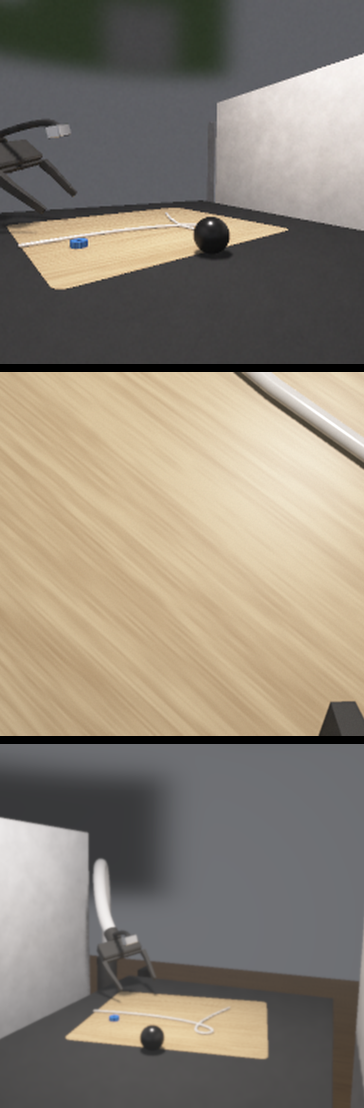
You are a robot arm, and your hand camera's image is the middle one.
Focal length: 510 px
If you measured straight from the spot at (x=100, y=722) to the spot at (x=255, y=735) with a ruler, what would you get?
Answer: 5.7 cm
How far is the spot at (x=100, y=722) from me, looking through this camera?
Answer: 18.9 cm
For this image, determine the depth of the spot at (x=136, y=689).
Answer: 18.9 cm
Report the depth value at the spot at (x=139, y=443).
Answer: 20.2 cm
What's the camera's distance to the spot at (x=223, y=732)?
Answer: 18.2 cm
How far off is the spot at (x=290, y=516) from the spot at (x=223, y=732)?
Answer: 8.2 cm
